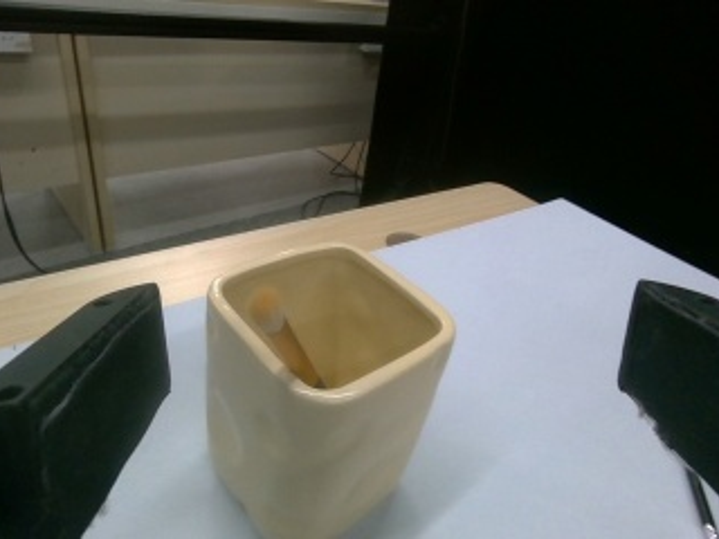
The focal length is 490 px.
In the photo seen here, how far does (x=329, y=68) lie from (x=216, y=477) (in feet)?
5.227

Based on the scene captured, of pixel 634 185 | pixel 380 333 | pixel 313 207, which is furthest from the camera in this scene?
pixel 313 207

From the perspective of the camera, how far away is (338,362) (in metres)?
0.273

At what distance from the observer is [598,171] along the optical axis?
1.174 m

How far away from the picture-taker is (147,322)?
0.080 m

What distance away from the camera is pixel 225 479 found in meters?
0.232

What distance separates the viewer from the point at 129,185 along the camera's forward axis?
165.2 centimetres

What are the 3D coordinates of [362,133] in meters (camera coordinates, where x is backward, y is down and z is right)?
(-1.906, -0.532, 0.012)

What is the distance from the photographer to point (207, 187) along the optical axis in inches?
70.26

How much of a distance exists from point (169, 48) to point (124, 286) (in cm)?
111.2

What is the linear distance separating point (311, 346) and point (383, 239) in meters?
0.266

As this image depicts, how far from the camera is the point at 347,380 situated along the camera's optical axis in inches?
10.80

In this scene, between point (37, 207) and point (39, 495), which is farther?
point (37, 207)

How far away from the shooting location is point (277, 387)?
6.46 inches

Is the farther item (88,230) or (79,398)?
(88,230)

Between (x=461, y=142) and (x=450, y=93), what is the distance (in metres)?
0.156

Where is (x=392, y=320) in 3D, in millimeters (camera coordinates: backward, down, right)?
(-231, 24, 15)

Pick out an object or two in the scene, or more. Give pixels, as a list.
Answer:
- cup [324,389]
